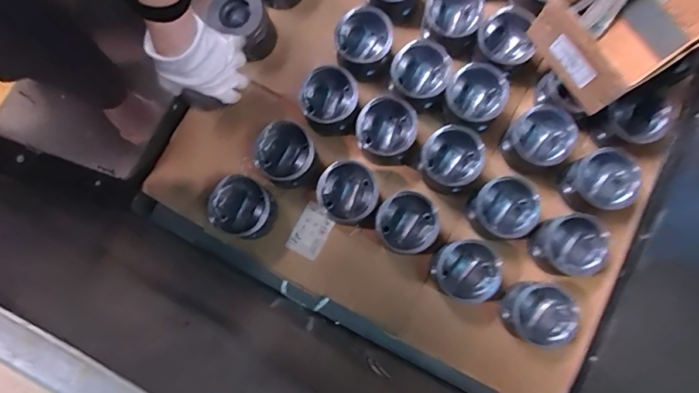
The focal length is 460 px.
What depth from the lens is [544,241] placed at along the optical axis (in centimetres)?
64.0

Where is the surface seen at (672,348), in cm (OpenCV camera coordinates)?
(65.6, 30.9, 94.1)

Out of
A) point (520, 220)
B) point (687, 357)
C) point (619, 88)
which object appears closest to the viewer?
point (619, 88)

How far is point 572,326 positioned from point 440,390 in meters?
0.211

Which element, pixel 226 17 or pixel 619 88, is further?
pixel 226 17

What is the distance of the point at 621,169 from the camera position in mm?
653

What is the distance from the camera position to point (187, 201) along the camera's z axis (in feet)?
2.328

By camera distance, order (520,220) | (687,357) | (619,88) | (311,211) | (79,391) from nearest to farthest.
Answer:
(79,391) → (619,88) → (520,220) → (311,211) → (687,357)

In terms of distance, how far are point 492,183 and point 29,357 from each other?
55.3 cm

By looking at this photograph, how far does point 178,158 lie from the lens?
731mm

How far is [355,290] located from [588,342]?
338 millimetres

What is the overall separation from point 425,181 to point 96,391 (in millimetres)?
548

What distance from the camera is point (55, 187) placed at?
0.564m

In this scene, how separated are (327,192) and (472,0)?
0.355m

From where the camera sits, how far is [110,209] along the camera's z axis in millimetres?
696

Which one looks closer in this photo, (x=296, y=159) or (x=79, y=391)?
(x=79, y=391)

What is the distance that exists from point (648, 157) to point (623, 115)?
0.231 feet

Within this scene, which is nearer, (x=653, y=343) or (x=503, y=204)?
(x=503, y=204)

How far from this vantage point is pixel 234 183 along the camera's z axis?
0.667m

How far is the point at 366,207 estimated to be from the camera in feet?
2.128

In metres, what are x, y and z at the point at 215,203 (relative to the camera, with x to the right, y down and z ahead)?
(-0.185, 0.010, 0.641)

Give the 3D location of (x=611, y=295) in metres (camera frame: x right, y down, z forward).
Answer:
(0.383, 0.144, 0.678)

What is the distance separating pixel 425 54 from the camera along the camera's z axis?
68.0 centimetres
